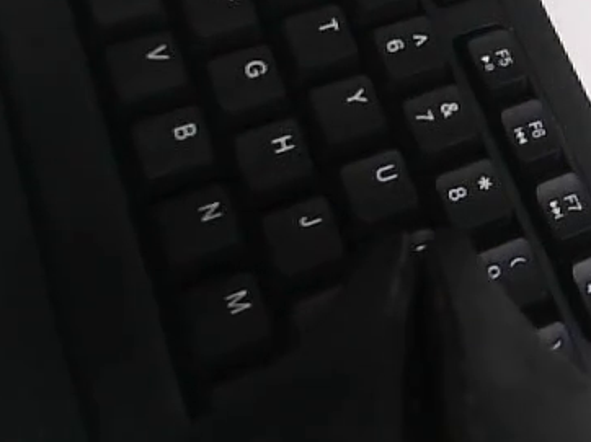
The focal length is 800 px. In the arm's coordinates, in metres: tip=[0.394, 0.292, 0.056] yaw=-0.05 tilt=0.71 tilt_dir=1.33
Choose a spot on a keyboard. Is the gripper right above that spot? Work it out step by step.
Keyboard: at (222, 33)
Going straight down, the gripper lands at: (372, 345)
Error right in the picture ≈ -0.036 m
Error up in the picture ≈ 0.067 m
Picture right, in the arm's axes = (cos(yaw), sin(yaw)) = (cos(-0.05), sin(-0.05)) = (0.999, -0.050)
Picture up, in the arm's axes = (-sin(yaw), cos(yaw)) = (0.050, 0.999)
Move = error right · picture right + error up · picture up = -0.036 · (0.999, -0.050) + 0.067 · (0.050, 0.999) = (-0.033, 0.069) m
Target = tip + move = (0.394, 0.292) + (-0.033, 0.069) = (0.361, 0.361) m
Distance to move = √((-0.033)² + 0.069²) = 0.076 m
Lined up (within 0.02 m)? 0.076 ≥ 0.02, so no
